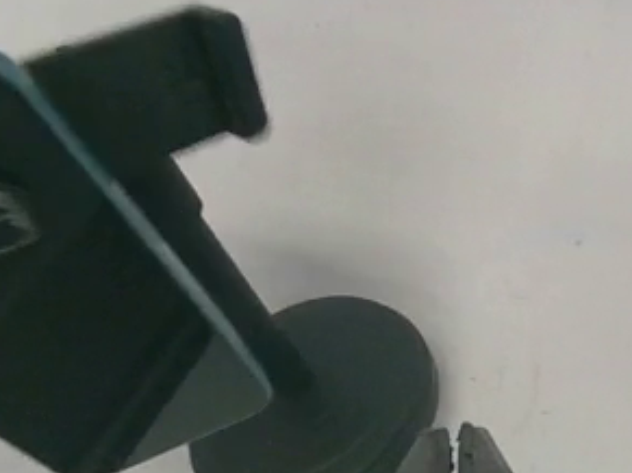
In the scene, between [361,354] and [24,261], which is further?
[361,354]

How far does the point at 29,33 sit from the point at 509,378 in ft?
1.261

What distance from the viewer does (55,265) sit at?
199 millimetres

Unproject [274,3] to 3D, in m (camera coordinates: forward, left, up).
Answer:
(0.515, 0.021, 0.132)

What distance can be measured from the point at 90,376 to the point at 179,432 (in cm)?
3.8

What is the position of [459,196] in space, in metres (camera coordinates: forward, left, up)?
(0.412, -0.070, 0.020)

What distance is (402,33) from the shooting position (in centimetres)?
47.1

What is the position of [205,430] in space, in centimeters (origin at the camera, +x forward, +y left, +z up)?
(25.4, 3.2, -5.7)

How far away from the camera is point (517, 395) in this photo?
357 mm

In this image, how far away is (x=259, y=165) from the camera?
1.526 feet

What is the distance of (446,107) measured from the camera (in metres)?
0.439

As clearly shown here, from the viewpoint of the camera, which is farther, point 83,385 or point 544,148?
point 544,148

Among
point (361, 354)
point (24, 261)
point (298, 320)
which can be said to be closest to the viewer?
point (24, 261)

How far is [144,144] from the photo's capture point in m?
0.241

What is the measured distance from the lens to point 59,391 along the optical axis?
0.713 feet

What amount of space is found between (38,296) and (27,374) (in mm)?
22

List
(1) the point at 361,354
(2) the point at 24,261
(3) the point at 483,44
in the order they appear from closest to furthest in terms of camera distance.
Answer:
(2) the point at 24,261 → (1) the point at 361,354 → (3) the point at 483,44

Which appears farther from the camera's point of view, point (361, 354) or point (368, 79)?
point (368, 79)

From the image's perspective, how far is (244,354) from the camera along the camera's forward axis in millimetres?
245

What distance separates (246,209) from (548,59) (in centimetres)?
17.2

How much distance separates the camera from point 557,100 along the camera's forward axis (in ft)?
1.365

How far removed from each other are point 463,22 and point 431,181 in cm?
9.5
